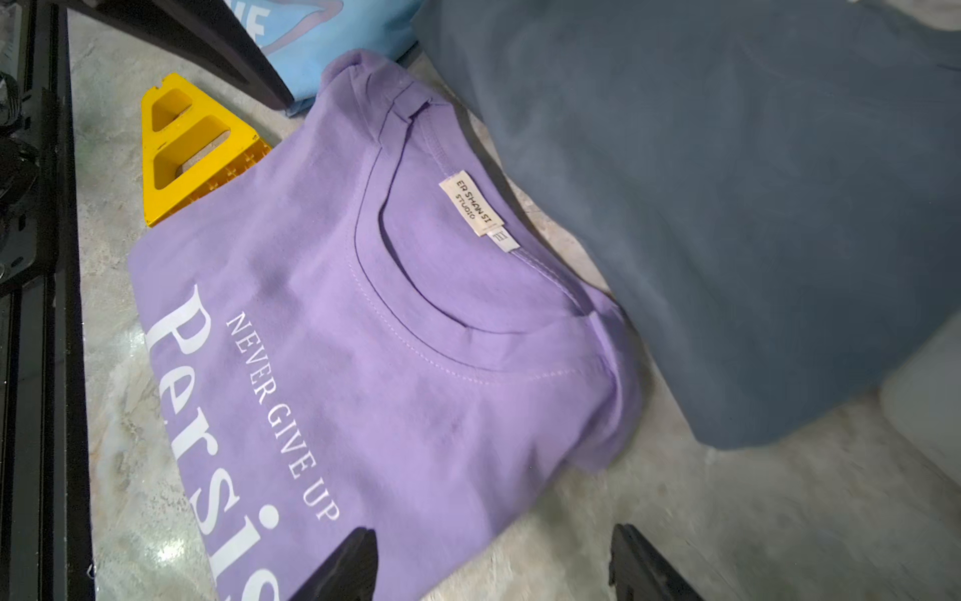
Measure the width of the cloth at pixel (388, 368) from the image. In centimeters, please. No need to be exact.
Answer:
Around 23 centimeters.
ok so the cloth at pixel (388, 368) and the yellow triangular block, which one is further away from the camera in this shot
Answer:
The yellow triangular block.
